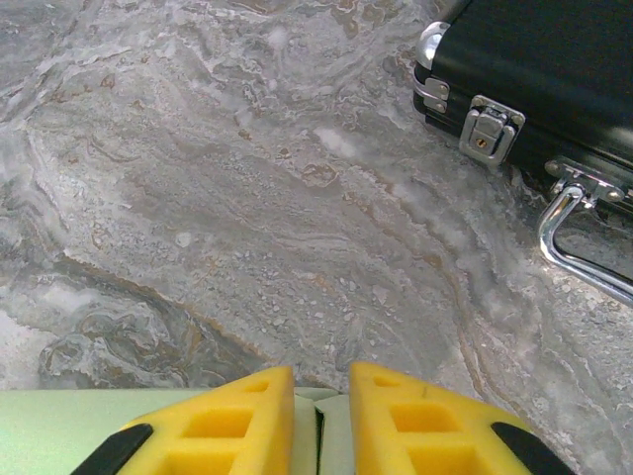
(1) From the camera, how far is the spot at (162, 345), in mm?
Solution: roughly 219 mm
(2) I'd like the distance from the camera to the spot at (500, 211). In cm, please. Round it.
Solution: roughly 21 cm
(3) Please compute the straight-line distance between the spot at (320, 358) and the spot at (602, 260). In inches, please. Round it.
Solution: roughly 6 in
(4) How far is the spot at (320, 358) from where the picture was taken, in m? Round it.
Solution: roughly 0.20 m
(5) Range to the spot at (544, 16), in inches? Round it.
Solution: roughly 7 in
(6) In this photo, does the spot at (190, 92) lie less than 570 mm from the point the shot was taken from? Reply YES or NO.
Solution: YES
